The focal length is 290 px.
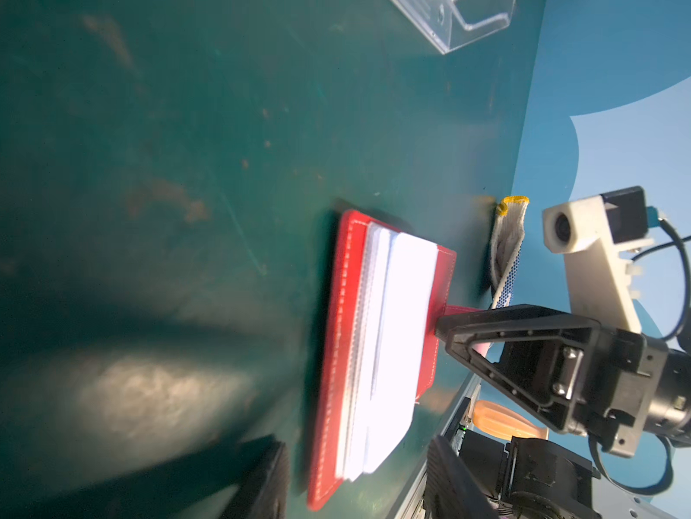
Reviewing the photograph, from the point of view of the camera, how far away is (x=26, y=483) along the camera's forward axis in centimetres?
4.5

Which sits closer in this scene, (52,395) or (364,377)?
(52,395)

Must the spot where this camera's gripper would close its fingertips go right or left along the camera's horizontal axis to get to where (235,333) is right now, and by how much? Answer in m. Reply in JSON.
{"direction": "left", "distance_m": 0.031}

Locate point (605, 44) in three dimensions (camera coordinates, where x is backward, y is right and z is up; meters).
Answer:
(-0.485, 0.433, 0.333)

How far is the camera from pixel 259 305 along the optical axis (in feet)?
0.258

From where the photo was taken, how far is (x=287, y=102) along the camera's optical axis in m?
0.076

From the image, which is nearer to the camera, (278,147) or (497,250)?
(278,147)

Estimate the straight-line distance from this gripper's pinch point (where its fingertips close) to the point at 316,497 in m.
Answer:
0.030

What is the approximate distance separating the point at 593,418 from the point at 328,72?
0.701ft

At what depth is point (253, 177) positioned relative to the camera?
0.233ft

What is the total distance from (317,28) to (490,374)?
0.189 meters

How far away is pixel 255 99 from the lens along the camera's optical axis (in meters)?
0.068

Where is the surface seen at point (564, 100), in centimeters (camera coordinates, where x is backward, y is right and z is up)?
(-51.4, 38.9, 26.2)

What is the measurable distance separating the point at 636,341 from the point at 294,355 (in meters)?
0.185

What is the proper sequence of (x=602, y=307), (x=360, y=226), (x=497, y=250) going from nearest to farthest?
(x=360, y=226)
(x=602, y=307)
(x=497, y=250)

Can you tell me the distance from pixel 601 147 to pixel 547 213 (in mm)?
451

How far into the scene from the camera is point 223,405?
0.074 metres

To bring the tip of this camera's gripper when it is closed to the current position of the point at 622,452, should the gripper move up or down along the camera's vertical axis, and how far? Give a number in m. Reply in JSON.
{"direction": "down", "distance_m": 0.043}

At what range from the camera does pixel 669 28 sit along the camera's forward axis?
1.484 ft

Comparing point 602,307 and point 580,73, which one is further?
point 580,73

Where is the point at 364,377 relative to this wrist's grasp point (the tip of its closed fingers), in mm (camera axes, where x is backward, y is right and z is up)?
(-17, 4, 13)

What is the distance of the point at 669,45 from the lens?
45.3 cm

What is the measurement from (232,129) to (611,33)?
700 millimetres

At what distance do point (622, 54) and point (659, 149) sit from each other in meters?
0.158

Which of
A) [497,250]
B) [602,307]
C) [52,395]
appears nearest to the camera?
[52,395]

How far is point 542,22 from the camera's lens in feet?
1.613

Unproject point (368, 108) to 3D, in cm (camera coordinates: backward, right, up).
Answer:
(-10.6, 0.8, 5.0)
